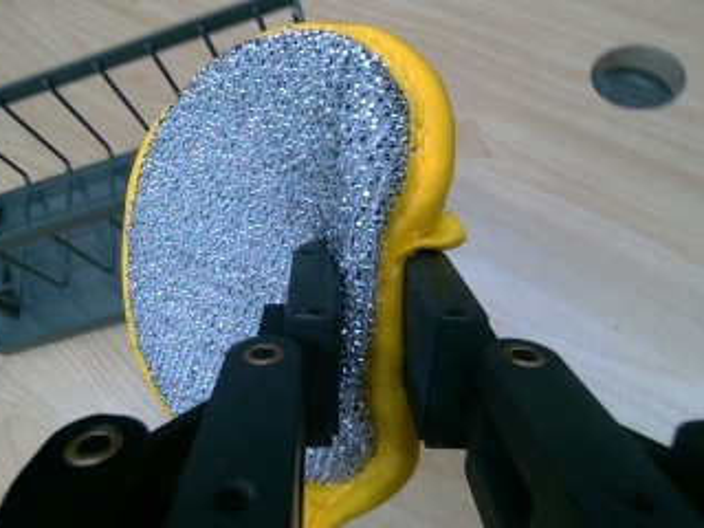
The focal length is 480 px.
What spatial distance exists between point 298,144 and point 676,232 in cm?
23.1

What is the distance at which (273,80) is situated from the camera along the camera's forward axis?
3.88 inches

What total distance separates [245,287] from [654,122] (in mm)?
267

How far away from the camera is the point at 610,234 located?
0.25 metres

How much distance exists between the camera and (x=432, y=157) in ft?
0.30

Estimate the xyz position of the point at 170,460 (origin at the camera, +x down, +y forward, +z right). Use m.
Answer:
(0.027, 0.064, -0.025)

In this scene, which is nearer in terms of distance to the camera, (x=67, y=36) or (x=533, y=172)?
(x=533, y=172)

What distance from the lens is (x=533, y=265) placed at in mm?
253

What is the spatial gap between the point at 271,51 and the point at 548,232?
0.665 feet

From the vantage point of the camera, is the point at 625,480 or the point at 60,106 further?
the point at 60,106

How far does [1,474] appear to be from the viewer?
0.823ft

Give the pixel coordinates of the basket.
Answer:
(5, 254)

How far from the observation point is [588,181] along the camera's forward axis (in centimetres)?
26.7

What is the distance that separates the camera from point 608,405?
0.727 ft

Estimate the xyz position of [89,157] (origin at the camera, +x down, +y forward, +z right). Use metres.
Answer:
(-0.077, 0.333, -0.189)

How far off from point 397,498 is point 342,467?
0.471 feet

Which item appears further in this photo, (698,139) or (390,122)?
(698,139)

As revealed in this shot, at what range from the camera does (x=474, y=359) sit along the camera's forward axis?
0.08 meters
